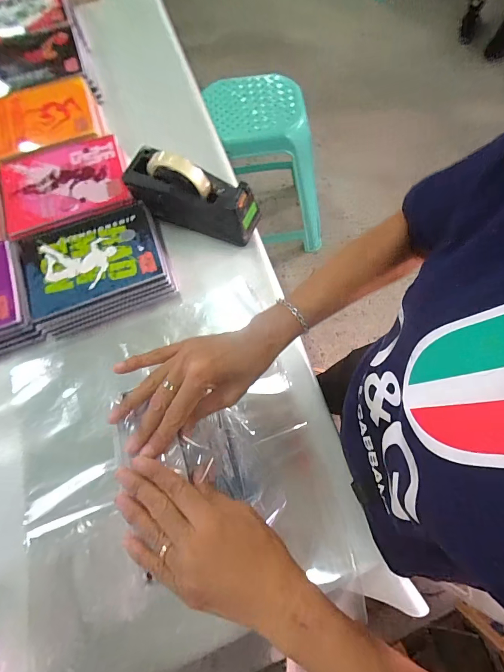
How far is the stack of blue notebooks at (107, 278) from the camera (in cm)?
56.7
